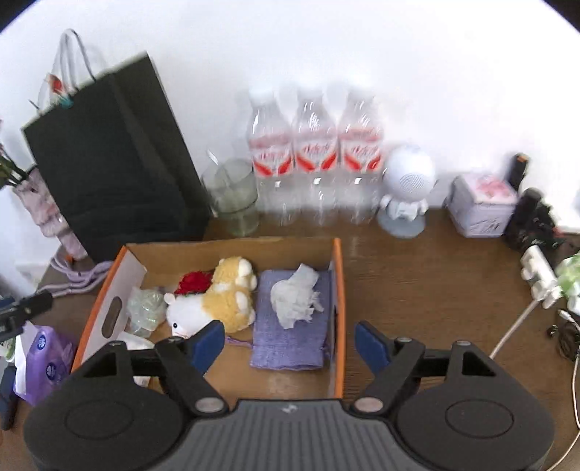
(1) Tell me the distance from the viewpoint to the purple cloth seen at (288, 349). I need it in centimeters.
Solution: 29.0
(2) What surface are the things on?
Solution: A dark brown wooden tabletop
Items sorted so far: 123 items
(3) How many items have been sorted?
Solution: 123 items
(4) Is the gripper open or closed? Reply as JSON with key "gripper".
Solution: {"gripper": "open"}
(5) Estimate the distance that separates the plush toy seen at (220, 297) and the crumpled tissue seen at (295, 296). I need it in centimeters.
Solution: 8.8
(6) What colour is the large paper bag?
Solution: The large paper bag is black.
